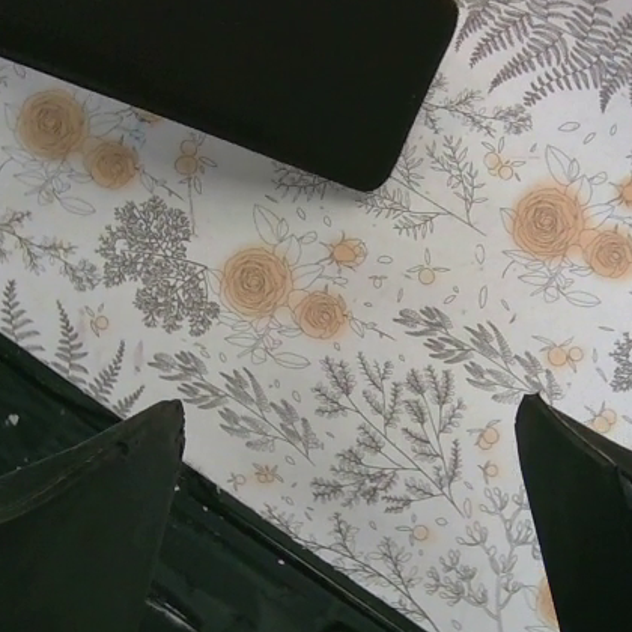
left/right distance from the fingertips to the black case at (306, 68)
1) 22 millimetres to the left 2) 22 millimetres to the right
1) 22 millimetres to the left
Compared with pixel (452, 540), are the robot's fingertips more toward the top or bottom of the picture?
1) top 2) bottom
1) top
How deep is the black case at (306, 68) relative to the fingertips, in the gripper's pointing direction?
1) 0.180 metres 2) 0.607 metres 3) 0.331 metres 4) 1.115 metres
1) 0.180 metres
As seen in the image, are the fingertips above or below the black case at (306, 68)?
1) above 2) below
2) below
